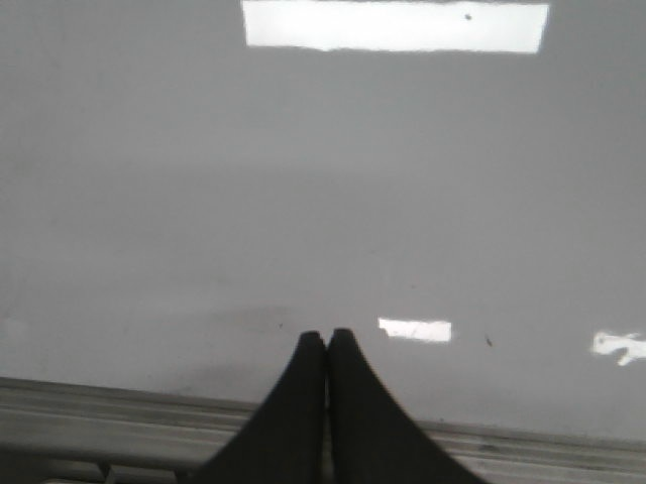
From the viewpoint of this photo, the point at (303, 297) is 7.2 in away.
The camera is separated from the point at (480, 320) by 7.1 in.
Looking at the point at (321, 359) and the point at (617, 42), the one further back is the point at (617, 42).
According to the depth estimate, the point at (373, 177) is 7.1 in from the camera.
